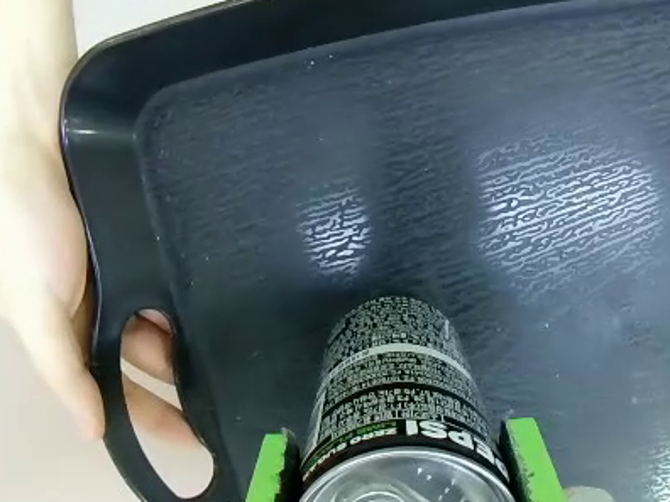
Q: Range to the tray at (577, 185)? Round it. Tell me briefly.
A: Depth: 0.22m.
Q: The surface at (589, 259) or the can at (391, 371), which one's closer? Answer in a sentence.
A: The can at (391, 371) is nearer.
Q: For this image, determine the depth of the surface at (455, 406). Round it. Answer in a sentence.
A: The camera is 0.14m from the surface at (455, 406).
